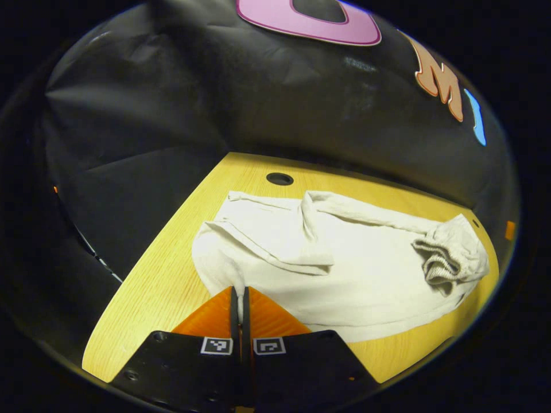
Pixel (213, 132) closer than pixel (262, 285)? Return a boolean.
false

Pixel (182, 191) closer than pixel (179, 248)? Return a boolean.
false

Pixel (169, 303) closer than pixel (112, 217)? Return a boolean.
true

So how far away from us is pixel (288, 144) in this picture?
40.3 centimeters

